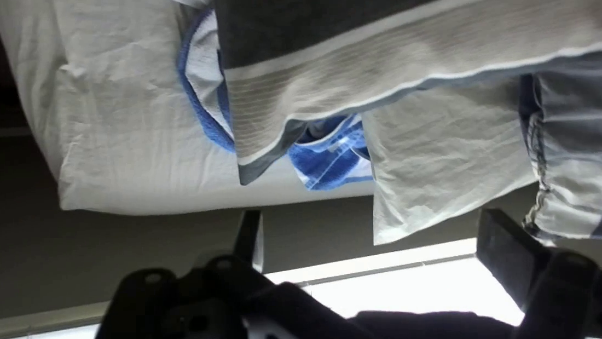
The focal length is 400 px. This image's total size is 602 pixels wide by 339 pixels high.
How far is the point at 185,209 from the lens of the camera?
0.829 m

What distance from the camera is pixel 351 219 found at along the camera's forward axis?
38.77 inches

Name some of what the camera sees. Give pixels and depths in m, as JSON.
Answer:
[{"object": "striped pillow", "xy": [337, 66], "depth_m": 0.323}]

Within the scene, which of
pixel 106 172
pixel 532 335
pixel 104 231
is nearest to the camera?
pixel 532 335

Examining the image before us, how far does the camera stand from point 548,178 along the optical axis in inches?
22.30

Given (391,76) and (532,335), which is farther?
(391,76)

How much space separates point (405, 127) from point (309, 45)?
1.033 feet

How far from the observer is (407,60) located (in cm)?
32.6

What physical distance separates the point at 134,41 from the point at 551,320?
629mm

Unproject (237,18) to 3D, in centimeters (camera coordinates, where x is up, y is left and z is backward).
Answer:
(12.1, 5.1, -32.3)

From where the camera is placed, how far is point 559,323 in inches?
3.30

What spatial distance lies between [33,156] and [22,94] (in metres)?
0.439

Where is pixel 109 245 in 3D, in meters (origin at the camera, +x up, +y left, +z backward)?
(-0.158, 0.400, -0.834)

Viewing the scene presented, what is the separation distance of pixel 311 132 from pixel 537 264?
0.590 m

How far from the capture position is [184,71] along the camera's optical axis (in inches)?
24.48

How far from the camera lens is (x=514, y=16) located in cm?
31.2

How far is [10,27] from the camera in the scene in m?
0.570

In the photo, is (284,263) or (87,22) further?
(284,263)
